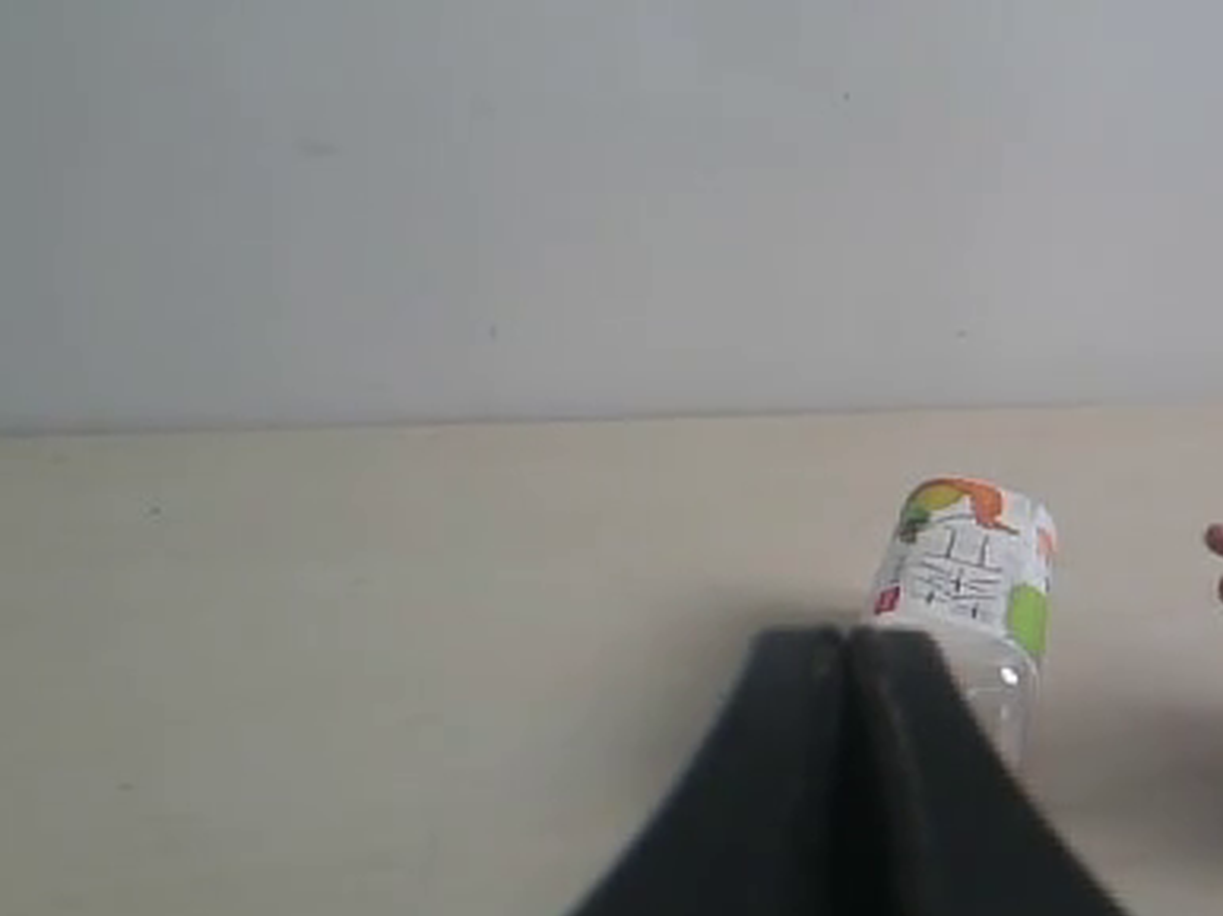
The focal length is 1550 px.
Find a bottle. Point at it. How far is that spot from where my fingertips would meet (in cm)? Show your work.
Where the fingertips would meet: at (865, 742), depth ≈ 12.0 cm
Bottle: at (971, 575), depth ≈ 51.9 cm
Forward = object depth - fingertip depth = 51.9 - 12.0 = 39.9 cm
Right of the fingertips ≈ 4.1 cm
Down from the fingertips ≈ 5.1 cm
Distance = sqrt(forward^2 + right^2 + down^2) = sqrt(39.9^2 + 4.1^2 + 5.1^2) = 40.4 cm
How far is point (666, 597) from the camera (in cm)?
58.8
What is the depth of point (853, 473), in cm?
71.8
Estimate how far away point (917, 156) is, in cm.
74.2
